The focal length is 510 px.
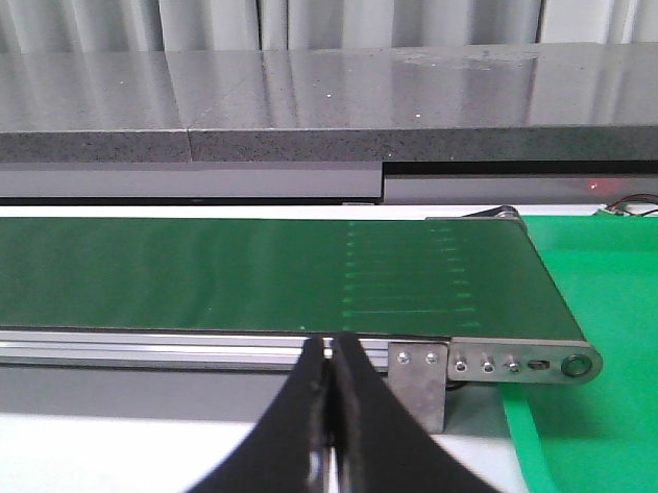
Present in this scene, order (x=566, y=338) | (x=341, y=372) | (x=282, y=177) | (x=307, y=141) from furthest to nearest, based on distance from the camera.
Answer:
(x=282, y=177)
(x=307, y=141)
(x=566, y=338)
(x=341, y=372)

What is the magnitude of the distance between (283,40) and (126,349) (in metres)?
0.89

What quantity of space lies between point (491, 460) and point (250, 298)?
172 millimetres

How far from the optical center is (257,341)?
29.8 cm

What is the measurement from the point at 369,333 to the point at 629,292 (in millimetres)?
268

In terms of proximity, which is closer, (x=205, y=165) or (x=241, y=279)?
(x=241, y=279)

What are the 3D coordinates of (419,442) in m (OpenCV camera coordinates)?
(0.013, 0.027, 0.073)

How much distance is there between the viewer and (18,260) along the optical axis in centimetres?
38.0

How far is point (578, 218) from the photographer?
0.49 m

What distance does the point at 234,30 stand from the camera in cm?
104.3

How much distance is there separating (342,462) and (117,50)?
119.4 centimetres

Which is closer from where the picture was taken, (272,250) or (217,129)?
(272,250)

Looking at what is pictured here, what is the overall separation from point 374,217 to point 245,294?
27.7cm

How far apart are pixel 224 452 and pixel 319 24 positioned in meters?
0.93

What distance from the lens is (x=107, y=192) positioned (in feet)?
2.05

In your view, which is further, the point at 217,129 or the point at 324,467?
the point at 217,129

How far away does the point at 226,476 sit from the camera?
0.07 meters

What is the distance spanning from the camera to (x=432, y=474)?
6.5 cm

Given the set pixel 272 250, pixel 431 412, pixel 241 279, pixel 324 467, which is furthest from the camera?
pixel 272 250

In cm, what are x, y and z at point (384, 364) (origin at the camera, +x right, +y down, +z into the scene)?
(3.2, 6.8, 30.0)

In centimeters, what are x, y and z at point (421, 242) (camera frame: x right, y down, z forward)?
(7.0, -0.3, 38.5)

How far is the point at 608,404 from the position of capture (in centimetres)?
32.9

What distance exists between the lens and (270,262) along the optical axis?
367 millimetres
